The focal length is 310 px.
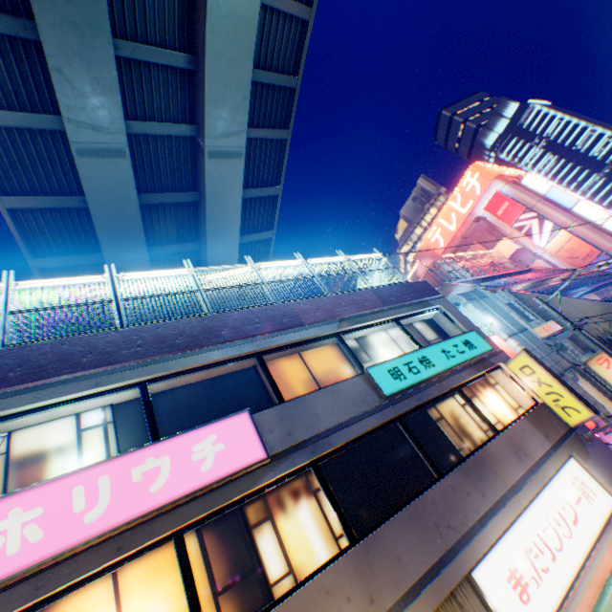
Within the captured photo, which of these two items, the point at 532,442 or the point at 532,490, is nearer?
the point at 532,490

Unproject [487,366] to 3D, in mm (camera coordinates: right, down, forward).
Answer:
(6204, 2079, 10477)

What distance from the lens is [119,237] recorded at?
16.0 meters

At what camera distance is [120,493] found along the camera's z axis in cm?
495

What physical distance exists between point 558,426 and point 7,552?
1290cm

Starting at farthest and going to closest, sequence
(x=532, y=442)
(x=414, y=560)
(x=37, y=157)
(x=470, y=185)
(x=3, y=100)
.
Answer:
1. (x=470, y=185)
2. (x=37, y=157)
3. (x=3, y=100)
4. (x=532, y=442)
5. (x=414, y=560)

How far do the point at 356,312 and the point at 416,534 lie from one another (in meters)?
6.19

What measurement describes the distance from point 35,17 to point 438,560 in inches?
726

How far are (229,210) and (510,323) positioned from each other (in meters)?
16.6

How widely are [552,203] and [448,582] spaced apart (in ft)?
145

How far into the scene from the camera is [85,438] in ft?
19.7

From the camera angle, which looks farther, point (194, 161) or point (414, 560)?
point (194, 161)

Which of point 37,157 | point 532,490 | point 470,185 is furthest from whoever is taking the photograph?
point 470,185

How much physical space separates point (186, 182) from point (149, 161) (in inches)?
83.4

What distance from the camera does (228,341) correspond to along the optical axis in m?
8.02

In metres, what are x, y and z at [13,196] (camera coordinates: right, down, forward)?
(-13.47, -5.05, 14.11)

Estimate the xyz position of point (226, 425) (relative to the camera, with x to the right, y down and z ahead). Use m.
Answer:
(-1.63, 2.43, 6.25)

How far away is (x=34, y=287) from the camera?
7.53m

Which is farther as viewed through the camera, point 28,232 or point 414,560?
point 28,232

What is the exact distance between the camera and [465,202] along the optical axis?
43.7 meters

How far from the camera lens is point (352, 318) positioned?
10.2 metres

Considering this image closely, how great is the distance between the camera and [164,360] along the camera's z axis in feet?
23.2

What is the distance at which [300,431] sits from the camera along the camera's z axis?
22.2ft
